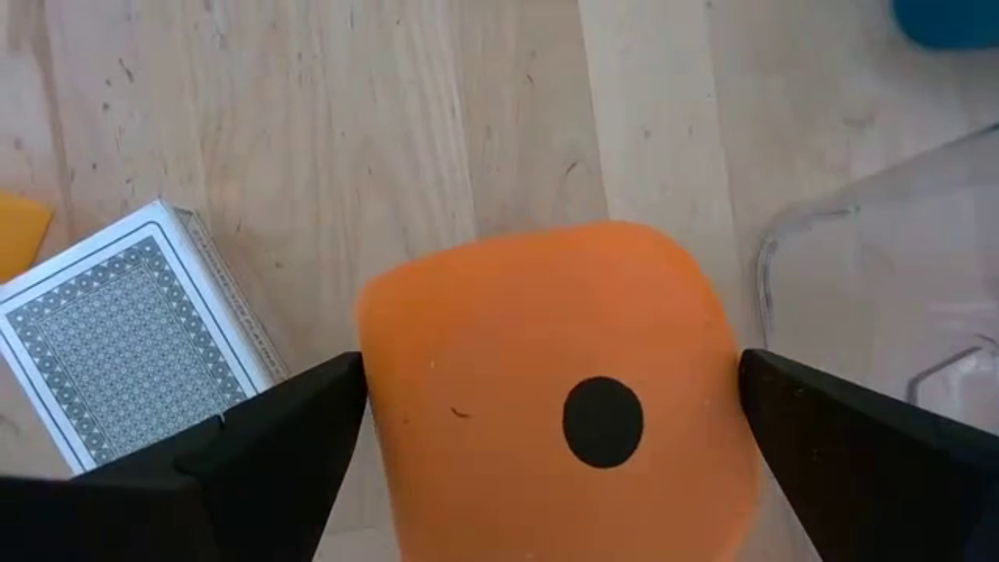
What lateral direction should the gripper take to approach the card deck at pixel x=135, y=352?
Answer: left
To get to the card deck at pixel x=135, y=352, must the die at pixel x=545, y=414 move right or left in the picture?
Answer: left
Measured from the camera, is the die at pixel x=545, y=414 closer or farther than the card deck at pixel x=135, y=352?
Answer: closer
